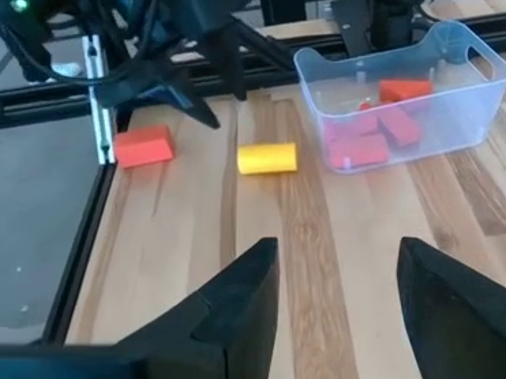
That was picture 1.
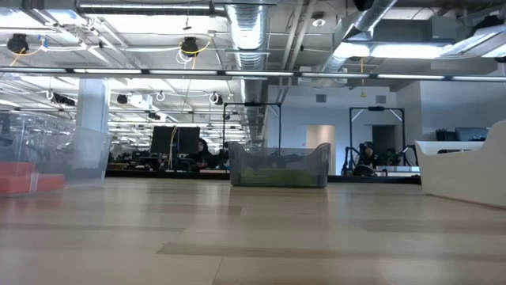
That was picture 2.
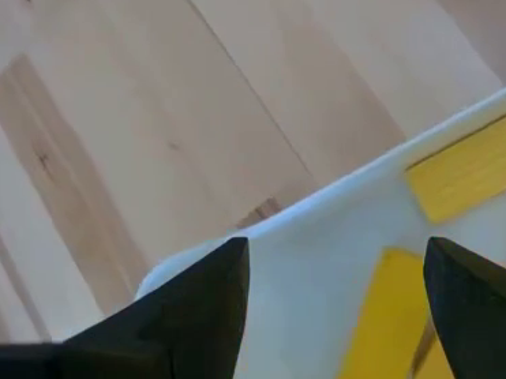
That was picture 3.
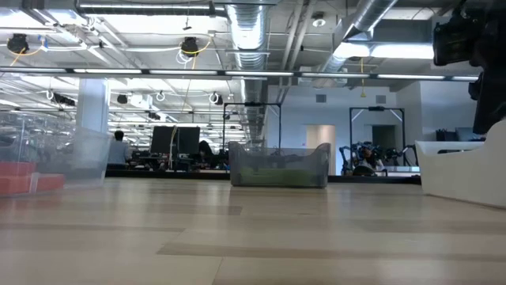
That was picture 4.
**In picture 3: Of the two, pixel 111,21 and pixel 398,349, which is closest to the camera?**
Pixel 398,349 is closest.

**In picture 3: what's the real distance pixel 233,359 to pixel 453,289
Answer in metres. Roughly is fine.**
approx 0.05 m

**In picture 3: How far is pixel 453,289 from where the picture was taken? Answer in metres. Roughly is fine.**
That's 0.09 m.

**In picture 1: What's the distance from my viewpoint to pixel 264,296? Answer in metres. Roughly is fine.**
Maybe 0.08 m.

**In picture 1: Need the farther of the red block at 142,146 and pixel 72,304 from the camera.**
I think the red block at 142,146.

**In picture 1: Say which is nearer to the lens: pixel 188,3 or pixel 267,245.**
Pixel 267,245, by the look of it.

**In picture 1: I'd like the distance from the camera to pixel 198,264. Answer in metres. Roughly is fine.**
Estimated at 0.41 m.

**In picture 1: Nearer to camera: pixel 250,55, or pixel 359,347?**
I'd say pixel 359,347.

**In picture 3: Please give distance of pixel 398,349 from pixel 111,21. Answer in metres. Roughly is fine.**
It comes to 0.21 m.

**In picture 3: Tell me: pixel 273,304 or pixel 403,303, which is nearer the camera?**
Looks like pixel 403,303.

